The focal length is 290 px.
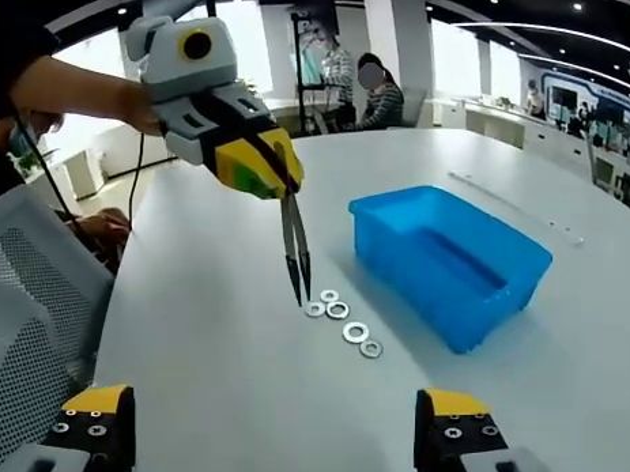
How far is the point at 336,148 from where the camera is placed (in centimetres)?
68.6

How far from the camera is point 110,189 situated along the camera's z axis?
321.0cm

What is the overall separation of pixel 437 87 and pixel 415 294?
5.14 meters

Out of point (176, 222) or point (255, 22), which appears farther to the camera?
point (255, 22)

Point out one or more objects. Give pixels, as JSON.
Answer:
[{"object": "tweezers", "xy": [293, 241]}]

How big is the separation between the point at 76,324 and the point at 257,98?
26.3cm

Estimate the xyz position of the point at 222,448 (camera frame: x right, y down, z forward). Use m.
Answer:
(-0.049, 0.118, 0.122)

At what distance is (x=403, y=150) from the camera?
0.67 metres

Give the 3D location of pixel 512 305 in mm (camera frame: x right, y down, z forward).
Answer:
(152, 47, 176)

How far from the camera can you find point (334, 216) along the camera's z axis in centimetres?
36.4

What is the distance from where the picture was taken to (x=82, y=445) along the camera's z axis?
4.4 centimetres

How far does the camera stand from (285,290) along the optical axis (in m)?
0.24

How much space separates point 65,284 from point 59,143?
471.3 cm

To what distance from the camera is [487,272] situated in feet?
0.81

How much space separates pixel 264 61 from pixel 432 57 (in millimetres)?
2575

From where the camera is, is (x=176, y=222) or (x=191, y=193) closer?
(x=176, y=222)

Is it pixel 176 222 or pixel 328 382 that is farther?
pixel 176 222

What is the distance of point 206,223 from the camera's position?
36.7 centimetres
